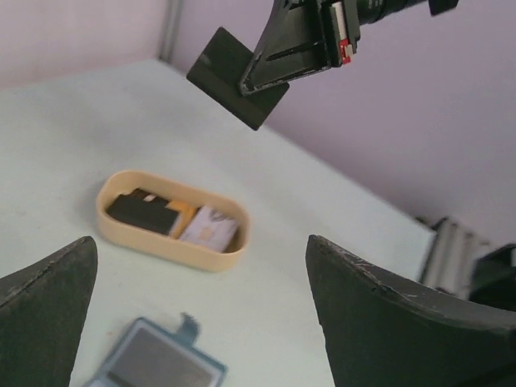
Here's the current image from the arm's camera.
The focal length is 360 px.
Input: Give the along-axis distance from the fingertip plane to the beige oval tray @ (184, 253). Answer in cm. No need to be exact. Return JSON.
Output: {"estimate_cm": 14}
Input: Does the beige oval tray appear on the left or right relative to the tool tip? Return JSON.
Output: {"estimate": "left"}
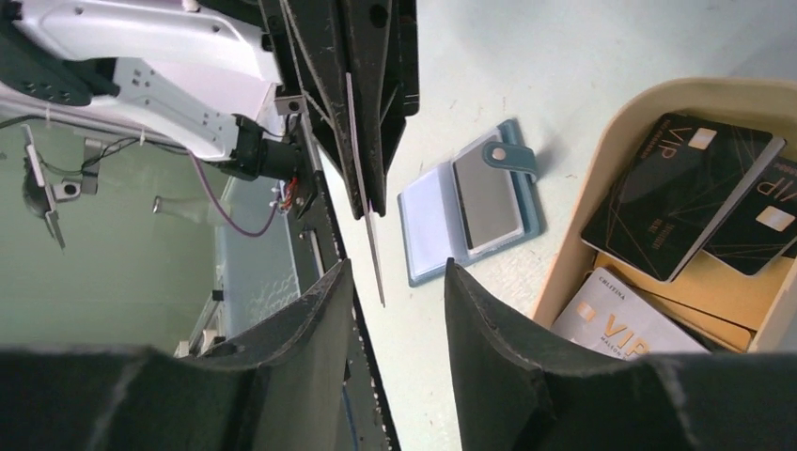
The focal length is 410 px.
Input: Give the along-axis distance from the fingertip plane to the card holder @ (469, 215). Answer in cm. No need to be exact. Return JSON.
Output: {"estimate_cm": 15}
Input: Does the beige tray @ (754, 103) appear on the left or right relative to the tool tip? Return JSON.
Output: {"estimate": "right"}
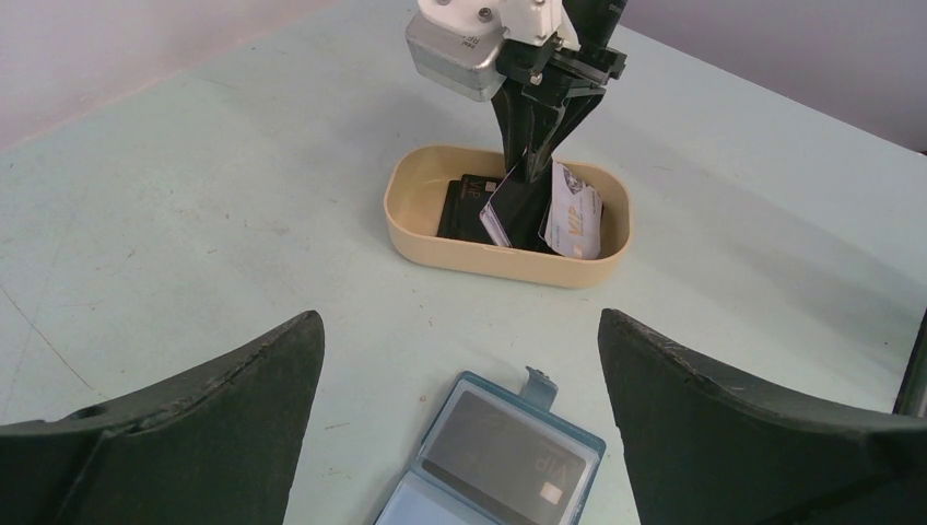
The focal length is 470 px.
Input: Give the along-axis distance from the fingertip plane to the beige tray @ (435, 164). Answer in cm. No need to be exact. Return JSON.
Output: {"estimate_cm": 25}
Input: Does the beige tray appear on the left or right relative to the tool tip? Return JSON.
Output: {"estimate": "left"}
